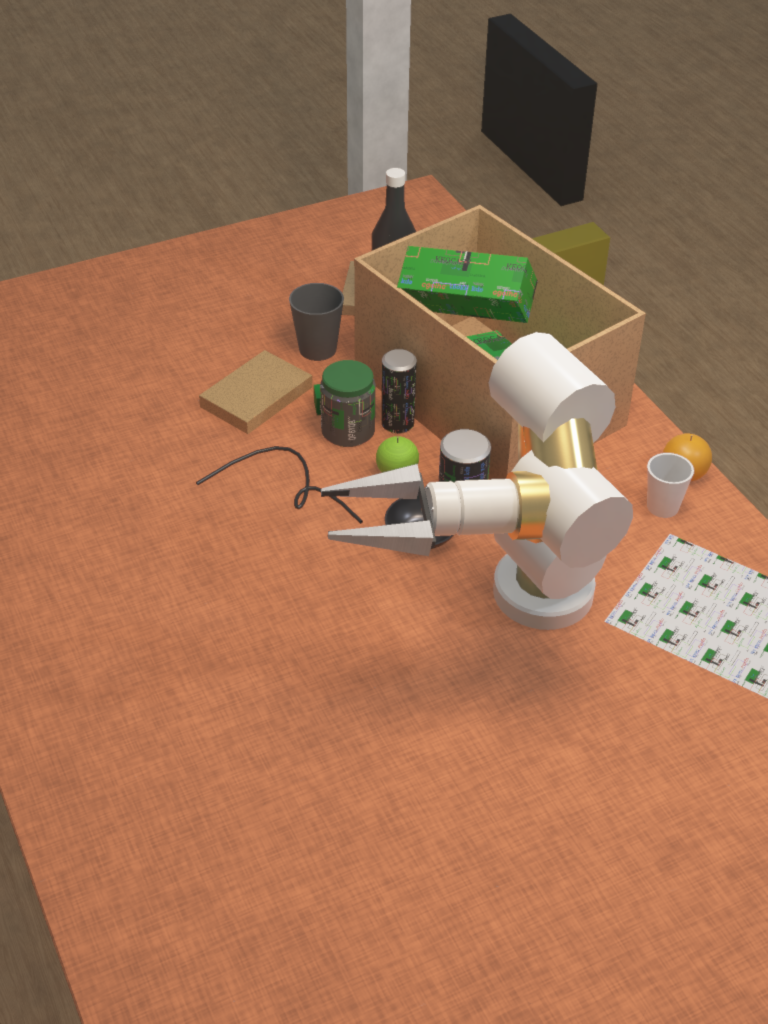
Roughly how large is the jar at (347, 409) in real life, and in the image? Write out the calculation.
Actual span ≈ 13.4 cm
Edges: (347, 360), (347, 446)
Span in pixels = 446 - 360 = 86 px
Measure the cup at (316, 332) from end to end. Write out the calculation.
Actual span ≈ 12.9 cm
Edges: (316, 283), (316, 360)
Span in pixels = 360 - 283 = 77 px
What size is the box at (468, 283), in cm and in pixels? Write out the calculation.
Actual span ≈ 20.6 cm
Edges: (400, 275), (534, 291)
Span in pixels = √((534 - 400)² + (291 - 275)²) = 135 px
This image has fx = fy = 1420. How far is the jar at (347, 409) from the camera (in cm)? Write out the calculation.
Distance from the camera = focal length · actual span / span in pixels = 1420 · 13.4 / 86 = 221.3 cm
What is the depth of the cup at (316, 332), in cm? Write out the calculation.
Distance from the camera = focal length · actual span / span in pixels = 1420 · 12.9 / 77 = 237.9 cm
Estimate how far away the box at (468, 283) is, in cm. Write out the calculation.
Distance from the camera = focal length · actual span / span in pixels = 1420 · 20.6 / 135 = 216.7 cm
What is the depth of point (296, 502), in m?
2.138
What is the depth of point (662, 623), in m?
1.977
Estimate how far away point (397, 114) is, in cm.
329.7
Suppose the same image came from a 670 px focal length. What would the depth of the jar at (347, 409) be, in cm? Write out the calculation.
Distance from the camera = focal length · actual span / span in pixels = 670 · 13.4 / 86 = 104.4 cm
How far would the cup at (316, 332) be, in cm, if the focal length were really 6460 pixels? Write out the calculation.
Distance from the camera = focal length · actual span / span in pixels = 6460 · 12.9 / 77 = 1082.3 cm
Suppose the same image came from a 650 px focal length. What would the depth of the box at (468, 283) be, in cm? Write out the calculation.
Distance from the camera = focal length · actual span / span in pixels = 650 · 20.6 / 135 = 99.2 cm
